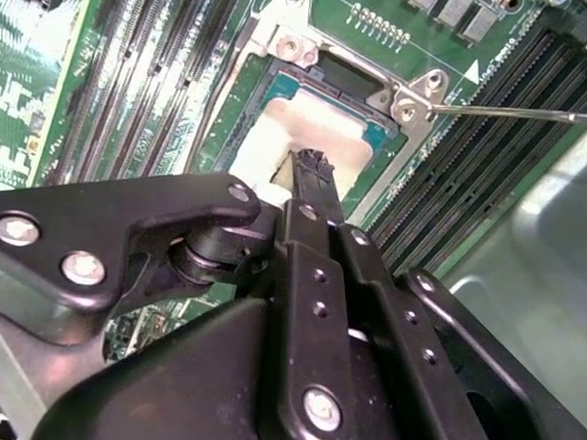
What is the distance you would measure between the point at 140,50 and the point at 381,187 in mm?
101

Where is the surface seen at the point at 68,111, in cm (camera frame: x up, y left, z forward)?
(3.4, 7.0, 14.0)

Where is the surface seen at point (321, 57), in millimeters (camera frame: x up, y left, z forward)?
(54, -9, 152)

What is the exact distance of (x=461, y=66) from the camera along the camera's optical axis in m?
0.159

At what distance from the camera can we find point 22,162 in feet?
0.546

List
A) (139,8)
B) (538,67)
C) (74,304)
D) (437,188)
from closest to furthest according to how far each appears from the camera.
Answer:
1. (74,304)
2. (139,8)
3. (538,67)
4. (437,188)

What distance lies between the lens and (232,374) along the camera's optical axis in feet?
0.227

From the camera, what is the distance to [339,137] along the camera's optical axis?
0.533 feet

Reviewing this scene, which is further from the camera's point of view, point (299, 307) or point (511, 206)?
point (511, 206)

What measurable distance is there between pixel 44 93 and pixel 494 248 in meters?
0.183

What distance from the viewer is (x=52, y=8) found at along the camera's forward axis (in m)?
0.131

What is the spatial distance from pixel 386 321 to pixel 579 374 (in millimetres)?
95

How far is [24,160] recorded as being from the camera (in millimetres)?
166

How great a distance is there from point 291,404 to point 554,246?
153 millimetres

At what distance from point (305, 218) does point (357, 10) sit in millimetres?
72

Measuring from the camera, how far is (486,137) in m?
0.172

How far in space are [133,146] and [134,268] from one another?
0.260ft

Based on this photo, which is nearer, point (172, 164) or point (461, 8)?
point (461, 8)

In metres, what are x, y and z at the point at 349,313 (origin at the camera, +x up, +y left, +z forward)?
(-0.022, -0.013, 0.109)

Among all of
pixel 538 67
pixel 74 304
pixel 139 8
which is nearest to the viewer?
pixel 74 304

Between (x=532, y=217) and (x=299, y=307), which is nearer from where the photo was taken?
(x=299, y=307)

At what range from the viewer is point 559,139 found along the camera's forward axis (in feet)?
0.572

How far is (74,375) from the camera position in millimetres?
64
